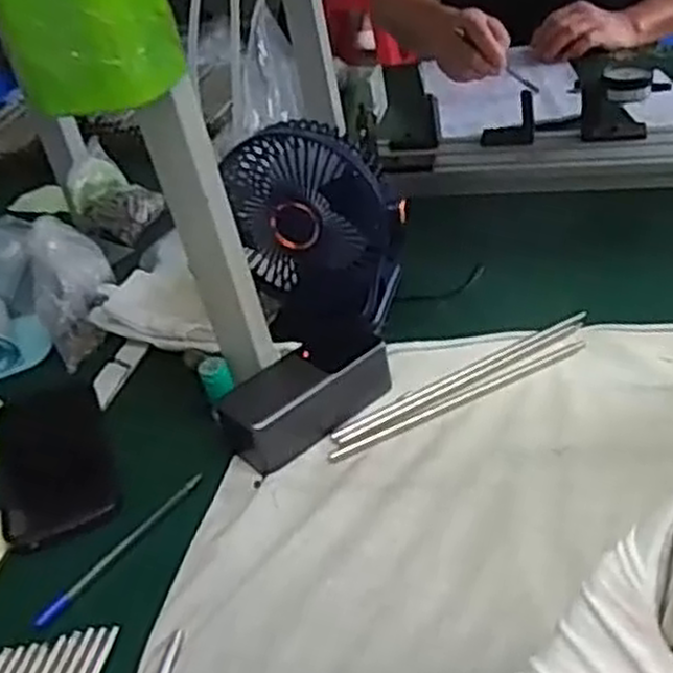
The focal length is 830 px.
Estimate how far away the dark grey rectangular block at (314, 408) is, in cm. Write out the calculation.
Opposite edges: (235, 452), (385, 344)
Actual span parallel to the image plane ≈ 14.2 cm
Span in the image = √((385 - 235)² + (452 - 344)²) = 185 px
Depth = focal length × actual span / span in the image = 830 × 14.2 / 185 = 63.7 cm
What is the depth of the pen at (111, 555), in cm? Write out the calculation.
Opposite edges: (35, 628), (200, 474)
Actual span parallel to the image plane ≈ 15.4 cm
Span in the image = √((200 - 35)² + (628 - 474)²) = 226 px
Depth = focal length × actual span / span in the image = 830 × 15.4 / 226 = 56.6 cm
